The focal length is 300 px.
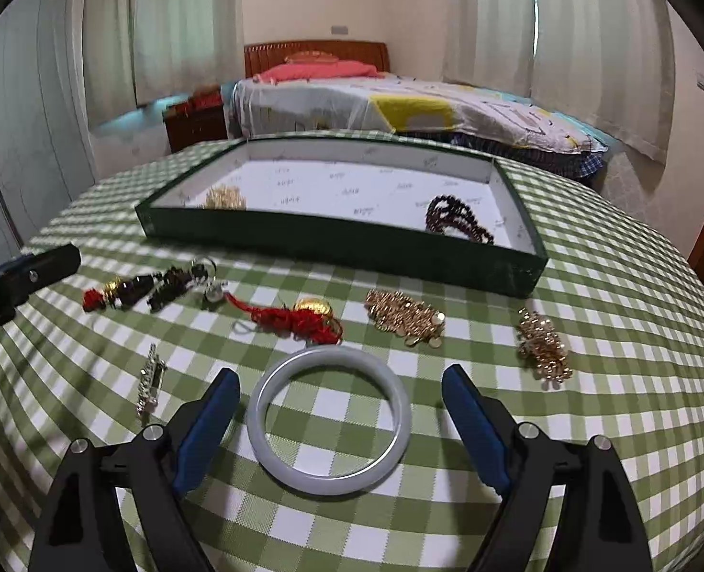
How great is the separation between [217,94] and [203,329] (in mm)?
2271

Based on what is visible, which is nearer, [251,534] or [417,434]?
[251,534]

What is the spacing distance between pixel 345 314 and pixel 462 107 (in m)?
0.70

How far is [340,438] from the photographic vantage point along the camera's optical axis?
0.367 feet

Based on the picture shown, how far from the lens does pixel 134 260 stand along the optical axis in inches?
8.20

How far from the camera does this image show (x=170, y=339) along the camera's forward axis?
0.15 metres

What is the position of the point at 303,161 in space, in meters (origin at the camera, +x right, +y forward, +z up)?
(-0.062, 0.359, 0.164)

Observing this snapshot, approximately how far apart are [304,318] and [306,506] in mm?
92

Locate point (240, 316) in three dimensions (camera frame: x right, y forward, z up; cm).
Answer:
(-6.5, 16.3, -1.8)

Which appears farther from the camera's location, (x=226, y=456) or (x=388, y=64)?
(x=388, y=64)

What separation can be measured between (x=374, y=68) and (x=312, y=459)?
2.54m

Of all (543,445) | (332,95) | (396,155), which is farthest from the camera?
(332,95)

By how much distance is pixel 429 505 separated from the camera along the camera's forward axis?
0.09m

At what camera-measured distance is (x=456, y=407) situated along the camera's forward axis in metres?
0.10

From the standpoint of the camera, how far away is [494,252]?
15.9cm

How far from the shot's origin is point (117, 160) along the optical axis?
172.0cm

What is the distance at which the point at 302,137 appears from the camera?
0.35m

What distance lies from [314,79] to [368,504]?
2182 millimetres

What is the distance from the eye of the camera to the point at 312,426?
0.12 meters

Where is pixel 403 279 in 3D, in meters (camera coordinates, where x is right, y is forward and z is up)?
(0.033, 0.188, 0.004)

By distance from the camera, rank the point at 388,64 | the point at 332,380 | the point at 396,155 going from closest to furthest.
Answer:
the point at 332,380, the point at 396,155, the point at 388,64

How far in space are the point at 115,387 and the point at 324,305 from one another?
13.5 centimetres

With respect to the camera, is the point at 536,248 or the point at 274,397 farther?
the point at 536,248
